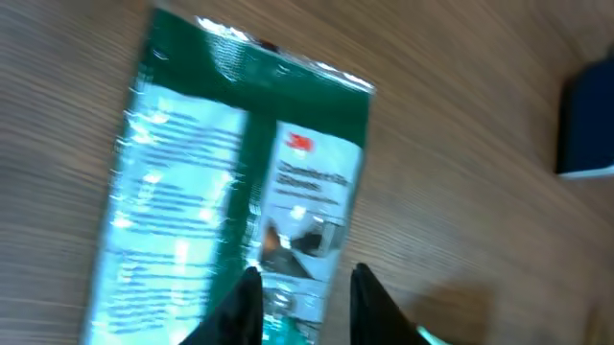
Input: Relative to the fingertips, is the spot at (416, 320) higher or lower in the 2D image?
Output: Lower.
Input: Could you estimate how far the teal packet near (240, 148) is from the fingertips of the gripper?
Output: 0.093 m.
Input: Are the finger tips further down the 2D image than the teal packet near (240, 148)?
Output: Yes.
